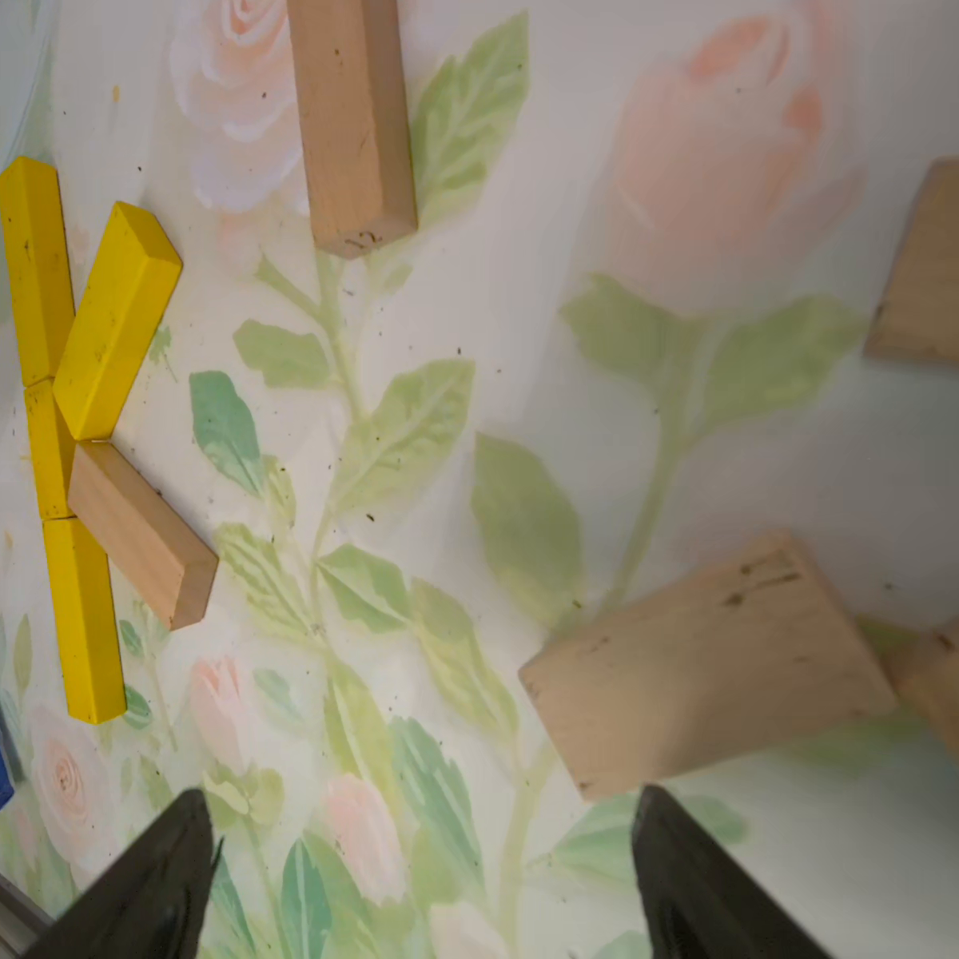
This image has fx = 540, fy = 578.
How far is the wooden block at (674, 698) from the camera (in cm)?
10.5
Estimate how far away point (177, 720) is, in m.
0.238
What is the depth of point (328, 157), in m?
0.141
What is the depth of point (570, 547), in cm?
13.0
